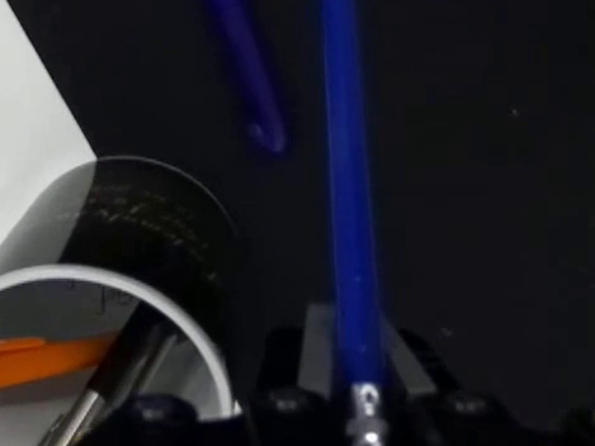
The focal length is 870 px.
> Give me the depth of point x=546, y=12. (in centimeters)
around 30.0 centimeters
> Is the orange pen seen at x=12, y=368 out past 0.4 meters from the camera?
nope
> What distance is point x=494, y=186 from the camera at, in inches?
around 12.6 inches
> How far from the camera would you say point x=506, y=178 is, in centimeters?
around 32.0 centimeters
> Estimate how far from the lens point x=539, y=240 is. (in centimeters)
around 32.9 centimeters
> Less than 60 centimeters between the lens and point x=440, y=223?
yep
